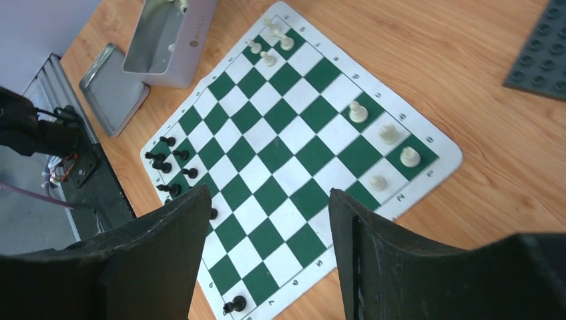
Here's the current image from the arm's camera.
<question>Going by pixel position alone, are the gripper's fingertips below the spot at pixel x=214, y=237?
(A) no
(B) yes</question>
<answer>(A)</answer>
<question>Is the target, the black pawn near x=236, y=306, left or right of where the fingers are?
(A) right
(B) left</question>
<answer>(B)</answer>
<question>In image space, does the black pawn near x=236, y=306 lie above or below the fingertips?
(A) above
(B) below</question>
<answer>(B)</answer>
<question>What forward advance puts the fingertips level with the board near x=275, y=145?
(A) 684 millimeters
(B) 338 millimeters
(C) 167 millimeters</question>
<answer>(C)</answer>
